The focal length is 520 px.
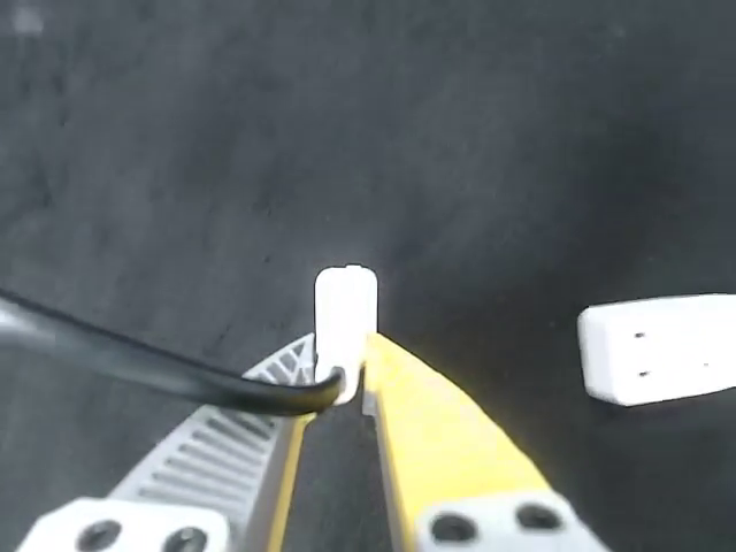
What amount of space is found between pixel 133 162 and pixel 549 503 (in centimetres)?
14.7

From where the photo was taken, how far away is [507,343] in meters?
0.176

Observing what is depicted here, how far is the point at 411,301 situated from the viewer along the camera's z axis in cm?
17.3

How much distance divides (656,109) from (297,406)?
0.160 meters

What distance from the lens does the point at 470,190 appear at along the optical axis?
0.174 metres

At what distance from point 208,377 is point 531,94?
143 mm

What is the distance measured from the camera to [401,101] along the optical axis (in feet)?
0.561

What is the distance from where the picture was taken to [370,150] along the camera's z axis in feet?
0.559

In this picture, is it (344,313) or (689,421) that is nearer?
(344,313)

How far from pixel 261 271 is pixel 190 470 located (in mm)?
90

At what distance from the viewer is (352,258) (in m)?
0.171

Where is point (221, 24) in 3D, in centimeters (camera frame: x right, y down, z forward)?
(-4.3, -7.7, 16.5)

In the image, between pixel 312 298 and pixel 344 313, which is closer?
pixel 344 313

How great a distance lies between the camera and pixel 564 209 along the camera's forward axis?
177mm

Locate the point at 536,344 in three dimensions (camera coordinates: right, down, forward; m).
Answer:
(0.061, 0.025, 0.177)

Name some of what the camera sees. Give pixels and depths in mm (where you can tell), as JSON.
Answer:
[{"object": "black cable", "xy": [151, 366]}, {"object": "small plug", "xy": [346, 299], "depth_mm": 122}]

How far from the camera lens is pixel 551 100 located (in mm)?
176
